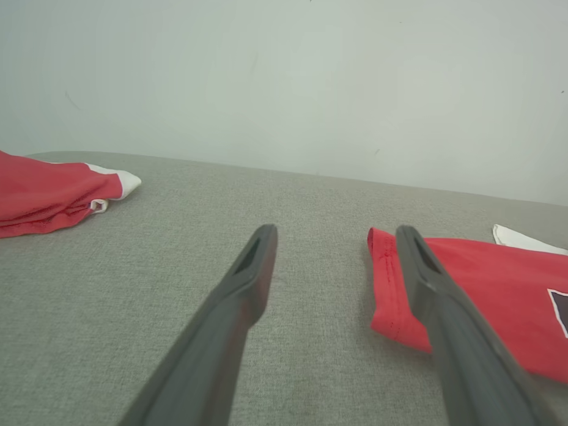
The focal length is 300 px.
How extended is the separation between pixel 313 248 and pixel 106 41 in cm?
52.4

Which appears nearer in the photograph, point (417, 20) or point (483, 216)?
point (483, 216)

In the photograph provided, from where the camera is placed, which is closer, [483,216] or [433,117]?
[483,216]

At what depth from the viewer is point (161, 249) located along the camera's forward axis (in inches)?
10.82

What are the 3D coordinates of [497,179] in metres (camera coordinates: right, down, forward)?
(0.524, -0.085, 0.663)

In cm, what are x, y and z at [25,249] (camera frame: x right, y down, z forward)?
(-21.1, 3.0, 26.5)

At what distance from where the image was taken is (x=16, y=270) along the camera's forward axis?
246 mm

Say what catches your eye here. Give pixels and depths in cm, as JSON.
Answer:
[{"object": "garment", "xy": [515, 304], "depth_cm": 20.1}]

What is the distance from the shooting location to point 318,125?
0.606 m

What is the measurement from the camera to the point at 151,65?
22.01 inches

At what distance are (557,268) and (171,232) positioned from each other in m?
0.364

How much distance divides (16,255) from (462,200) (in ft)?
1.774

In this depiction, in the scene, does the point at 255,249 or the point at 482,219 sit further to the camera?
the point at 482,219

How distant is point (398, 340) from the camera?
0.598 ft

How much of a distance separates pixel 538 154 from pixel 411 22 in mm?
447

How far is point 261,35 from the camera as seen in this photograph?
533 millimetres

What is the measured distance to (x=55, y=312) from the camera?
0.216 metres

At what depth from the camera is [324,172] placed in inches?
25.85
